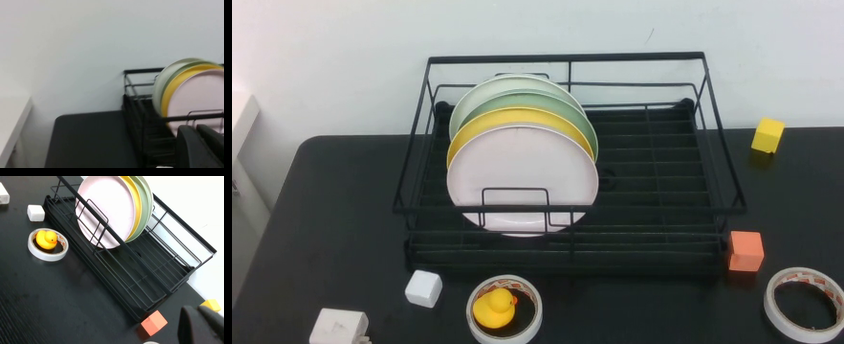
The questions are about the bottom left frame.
distance from camera to the duck at pixel (48,244) in mm?

I'd estimate 505 mm.

distance from camera to the spot at (134,317) in mm?

I'd estimate 501 mm.

distance from camera to the spot at (61,327) in mm?

I'd estimate 407 mm.

distance from camera to the spot at (167,219) in mm?

I'd estimate 704 mm.

distance from camera to the spot at (91,196) in mm?

I'd estimate 568 mm.

distance from camera to the spot at (185,288) in mm?

I'd estimate 676 mm.

Calculate the distance from the spot at (167,219) to the duck at pixel (48,244). Answer in mm.

Looks like 404 mm.

